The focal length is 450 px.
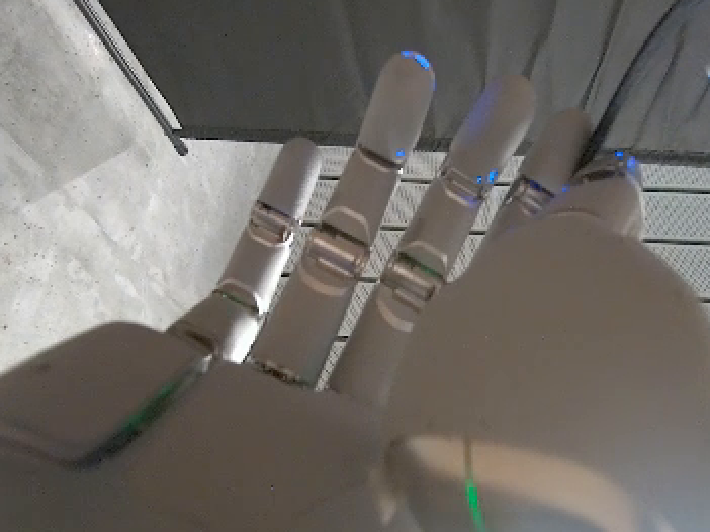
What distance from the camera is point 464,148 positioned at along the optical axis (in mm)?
134

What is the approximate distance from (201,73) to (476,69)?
1.522ft

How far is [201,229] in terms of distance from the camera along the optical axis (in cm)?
118.9

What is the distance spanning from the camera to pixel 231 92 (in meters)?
0.83

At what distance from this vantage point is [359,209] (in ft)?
0.44

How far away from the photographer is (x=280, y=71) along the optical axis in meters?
0.77

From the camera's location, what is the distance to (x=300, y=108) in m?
0.82

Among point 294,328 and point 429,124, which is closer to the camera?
point 294,328

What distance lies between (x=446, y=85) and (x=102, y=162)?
616 millimetres

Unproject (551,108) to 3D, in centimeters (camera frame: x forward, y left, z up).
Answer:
(71.7, -31.6, 23.2)

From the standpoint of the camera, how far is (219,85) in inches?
32.42

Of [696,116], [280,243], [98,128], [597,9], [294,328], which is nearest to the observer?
[294,328]

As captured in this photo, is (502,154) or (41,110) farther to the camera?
(41,110)

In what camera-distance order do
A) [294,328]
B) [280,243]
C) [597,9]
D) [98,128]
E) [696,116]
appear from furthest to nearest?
[98,128] > [696,116] > [597,9] > [280,243] > [294,328]

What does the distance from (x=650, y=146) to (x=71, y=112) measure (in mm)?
953

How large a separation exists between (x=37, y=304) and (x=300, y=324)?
76.4cm

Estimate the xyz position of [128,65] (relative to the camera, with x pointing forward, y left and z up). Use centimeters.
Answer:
(82.4, 38.9, 31.8)

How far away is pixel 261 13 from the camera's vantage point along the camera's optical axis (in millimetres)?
693

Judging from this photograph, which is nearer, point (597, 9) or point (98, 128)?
point (597, 9)

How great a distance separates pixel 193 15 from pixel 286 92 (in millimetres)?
169

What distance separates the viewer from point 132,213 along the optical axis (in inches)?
36.54

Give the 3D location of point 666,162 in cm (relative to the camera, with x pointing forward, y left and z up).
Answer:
(75.3, -53.7, 16.3)

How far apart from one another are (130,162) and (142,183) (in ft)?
0.15
